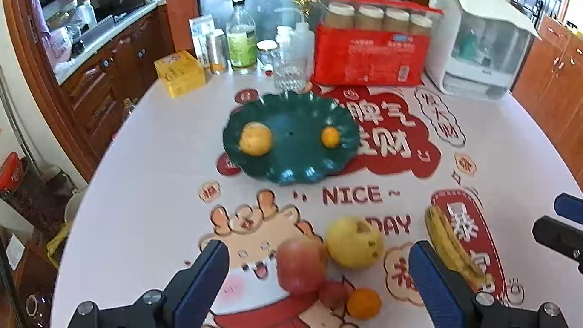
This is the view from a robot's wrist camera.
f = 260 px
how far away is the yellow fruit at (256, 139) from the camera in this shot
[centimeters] Approximately 40 cm.
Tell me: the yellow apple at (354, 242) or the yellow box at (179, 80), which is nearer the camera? The yellow apple.
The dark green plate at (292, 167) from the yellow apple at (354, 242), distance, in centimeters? Approximately 18 cm.
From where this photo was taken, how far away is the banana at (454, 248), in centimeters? Approximately 30 cm.
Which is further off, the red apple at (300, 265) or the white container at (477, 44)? The white container.
